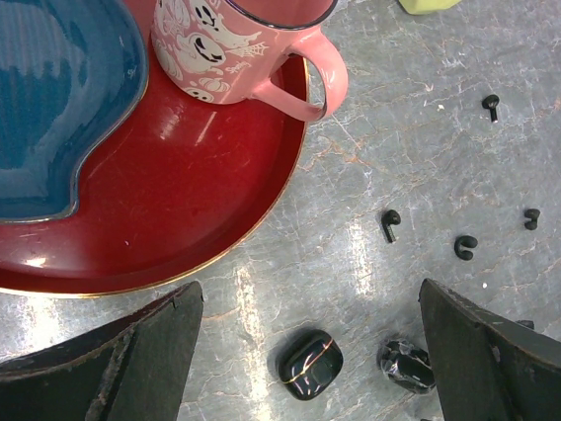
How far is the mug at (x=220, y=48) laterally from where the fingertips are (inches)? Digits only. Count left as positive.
2

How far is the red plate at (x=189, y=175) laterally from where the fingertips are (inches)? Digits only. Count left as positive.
4

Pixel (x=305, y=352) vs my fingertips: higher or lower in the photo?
lower

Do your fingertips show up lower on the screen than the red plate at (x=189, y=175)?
yes

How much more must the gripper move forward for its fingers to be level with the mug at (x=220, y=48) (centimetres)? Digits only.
14

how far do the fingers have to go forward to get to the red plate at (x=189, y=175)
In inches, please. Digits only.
5

